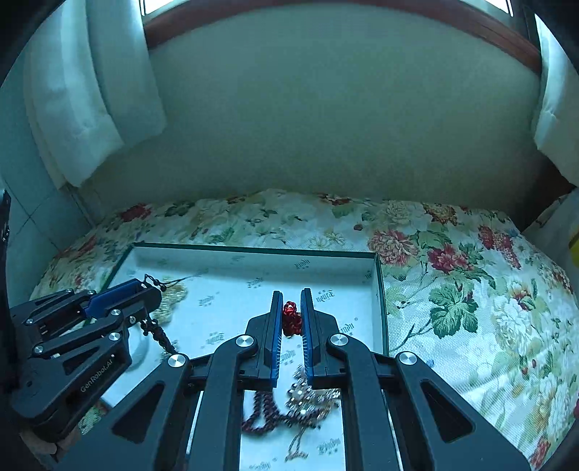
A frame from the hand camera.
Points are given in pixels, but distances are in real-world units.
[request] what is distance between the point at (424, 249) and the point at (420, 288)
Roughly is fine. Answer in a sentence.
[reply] The actual distance between the point at (424, 249) and the point at (420, 288) is close to 9 centimetres.
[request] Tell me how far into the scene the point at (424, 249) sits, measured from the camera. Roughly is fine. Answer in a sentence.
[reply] The depth of the point at (424, 249) is 27 centimetres.
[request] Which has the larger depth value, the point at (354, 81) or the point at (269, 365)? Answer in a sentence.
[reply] For the point at (354, 81) versus the point at (269, 365), the deeper object is the point at (354, 81).
